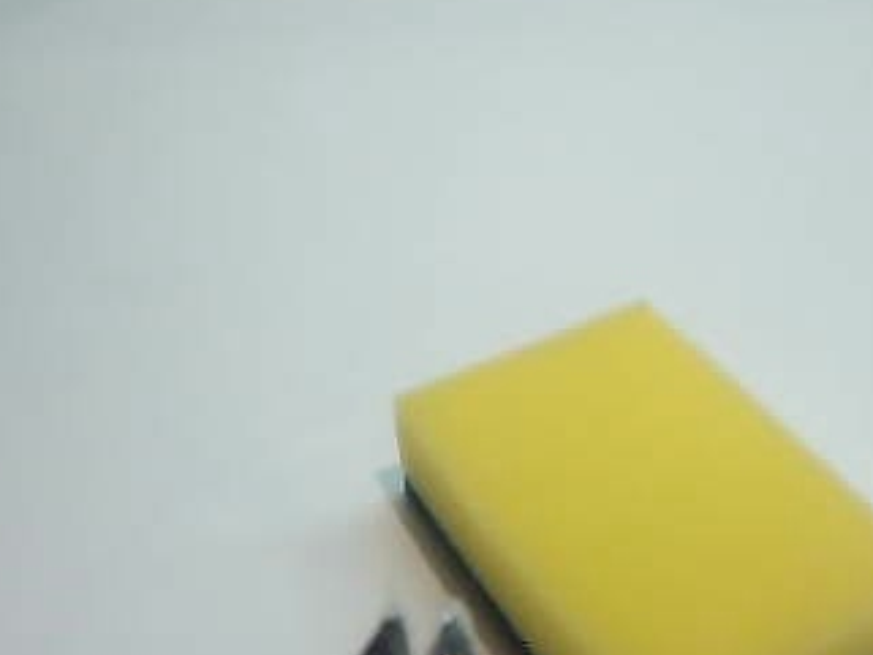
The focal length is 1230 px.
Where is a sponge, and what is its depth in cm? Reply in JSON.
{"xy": [694, 577], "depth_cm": 24.2}
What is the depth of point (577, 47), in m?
0.51
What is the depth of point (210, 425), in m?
0.32
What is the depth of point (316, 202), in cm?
41.0
